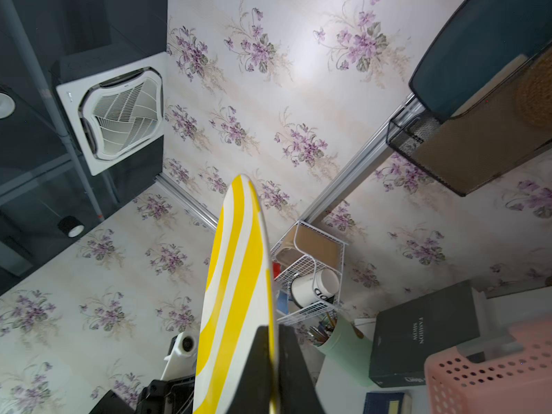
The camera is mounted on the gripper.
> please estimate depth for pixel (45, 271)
69.4 cm
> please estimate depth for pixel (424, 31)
36.3 cm
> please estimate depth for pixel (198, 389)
16.2 cm
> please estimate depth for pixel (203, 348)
17.5 cm
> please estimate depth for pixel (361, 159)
47.9 cm
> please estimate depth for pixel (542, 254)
44.5 cm
